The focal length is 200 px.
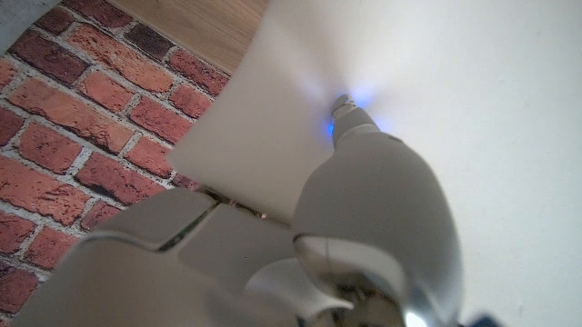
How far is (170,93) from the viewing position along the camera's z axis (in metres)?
0.444

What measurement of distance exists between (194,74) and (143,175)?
0.232 m

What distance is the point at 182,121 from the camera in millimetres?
442

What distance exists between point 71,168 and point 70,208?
0.221 feet

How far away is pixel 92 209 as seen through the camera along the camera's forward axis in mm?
374

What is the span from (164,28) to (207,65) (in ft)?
0.345

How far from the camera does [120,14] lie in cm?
44.3

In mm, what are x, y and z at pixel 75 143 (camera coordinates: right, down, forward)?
(-411, -46, 378)

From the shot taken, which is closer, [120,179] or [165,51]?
[120,179]

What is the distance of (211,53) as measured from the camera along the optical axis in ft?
1.464

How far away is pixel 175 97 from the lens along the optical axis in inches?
17.53

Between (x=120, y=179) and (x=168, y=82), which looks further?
(x=168, y=82)

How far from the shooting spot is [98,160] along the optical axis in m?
0.386

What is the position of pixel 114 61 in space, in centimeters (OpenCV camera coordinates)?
(-37.7, -21.0, 42.1)

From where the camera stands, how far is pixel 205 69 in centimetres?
47.4

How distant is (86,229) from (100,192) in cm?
6.4

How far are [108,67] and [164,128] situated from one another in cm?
15.5

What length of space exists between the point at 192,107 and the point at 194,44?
127mm

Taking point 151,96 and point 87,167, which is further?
point 151,96

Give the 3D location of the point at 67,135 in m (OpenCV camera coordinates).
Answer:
(-0.423, -0.060, 0.376)

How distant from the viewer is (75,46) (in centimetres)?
40.3
